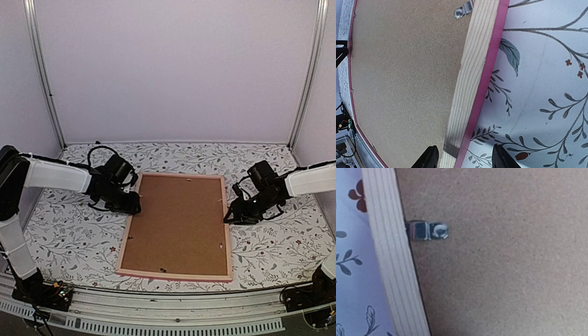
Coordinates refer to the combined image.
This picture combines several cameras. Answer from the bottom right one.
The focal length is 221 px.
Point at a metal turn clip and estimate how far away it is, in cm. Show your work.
Position in the image: (427, 230)
Edges: (406, 230), (448, 230)
Size in pixels = 448 - 406 = 42 px
Real size: about 1.9 cm
Depth = focal length * real size / size in pixels = 221 * 1.9 / 42 = 10.0 cm
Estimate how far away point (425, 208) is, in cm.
10.3
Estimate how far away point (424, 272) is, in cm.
10.3
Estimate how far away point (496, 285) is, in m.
0.11
